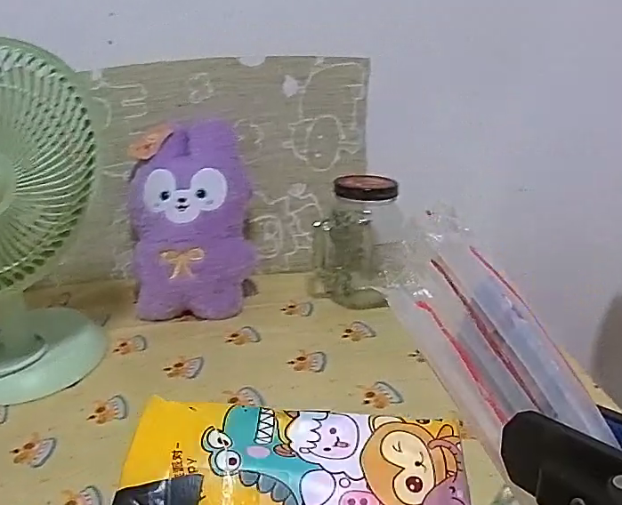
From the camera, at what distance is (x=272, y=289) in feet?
2.199

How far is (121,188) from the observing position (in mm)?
647

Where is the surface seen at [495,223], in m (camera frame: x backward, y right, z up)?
(-0.749, 0.259, 0.049)

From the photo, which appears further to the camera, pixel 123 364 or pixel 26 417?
pixel 123 364

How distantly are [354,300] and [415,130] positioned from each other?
24.0 cm

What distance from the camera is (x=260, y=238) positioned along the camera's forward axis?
27.66 inches

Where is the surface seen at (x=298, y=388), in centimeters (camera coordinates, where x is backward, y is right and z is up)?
(-47.2, -1.1, -12.0)

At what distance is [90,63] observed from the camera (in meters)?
0.589

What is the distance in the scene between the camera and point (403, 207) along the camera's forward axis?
28.41 inches

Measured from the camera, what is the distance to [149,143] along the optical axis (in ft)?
1.985

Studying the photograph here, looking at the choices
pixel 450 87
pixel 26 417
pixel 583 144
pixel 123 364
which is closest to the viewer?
pixel 26 417

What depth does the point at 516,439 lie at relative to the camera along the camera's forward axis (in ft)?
0.382

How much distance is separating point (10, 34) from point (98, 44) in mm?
112

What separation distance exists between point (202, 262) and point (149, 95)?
8.63 inches

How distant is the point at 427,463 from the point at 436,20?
65.2 cm

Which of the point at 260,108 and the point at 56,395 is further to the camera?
the point at 260,108

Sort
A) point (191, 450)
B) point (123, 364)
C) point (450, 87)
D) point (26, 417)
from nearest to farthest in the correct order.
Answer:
point (191, 450) < point (26, 417) < point (123, 364) < point (450, 87)

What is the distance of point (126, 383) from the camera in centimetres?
47.7

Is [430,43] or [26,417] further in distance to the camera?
[430,43]

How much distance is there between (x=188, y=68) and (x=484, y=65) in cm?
37.0

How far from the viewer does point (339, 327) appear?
0.581 meters

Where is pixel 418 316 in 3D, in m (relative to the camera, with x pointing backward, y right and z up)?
(-0.158, 0.031, -0.018)

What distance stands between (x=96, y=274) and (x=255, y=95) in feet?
0.990
